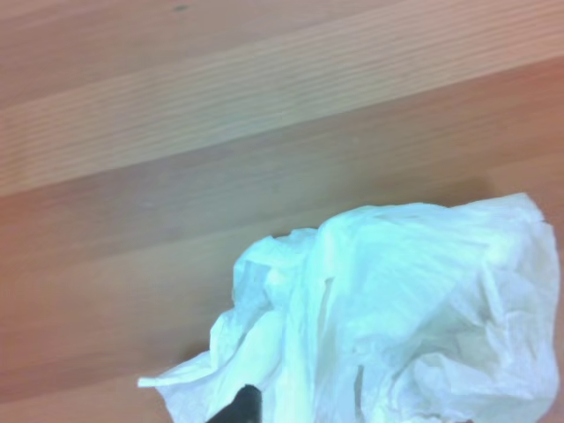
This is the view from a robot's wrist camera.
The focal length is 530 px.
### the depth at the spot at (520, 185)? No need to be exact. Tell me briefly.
The spot at (520, 185) sits about 11 inches away.

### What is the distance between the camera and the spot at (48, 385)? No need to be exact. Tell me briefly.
Around 11 inches.

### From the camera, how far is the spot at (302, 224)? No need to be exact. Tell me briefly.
The camera is 11 inches from the spot at (302, 224).

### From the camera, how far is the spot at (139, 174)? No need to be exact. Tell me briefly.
Somewhere near 11 inches.

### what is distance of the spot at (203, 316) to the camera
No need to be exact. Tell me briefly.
Around 11 inches.

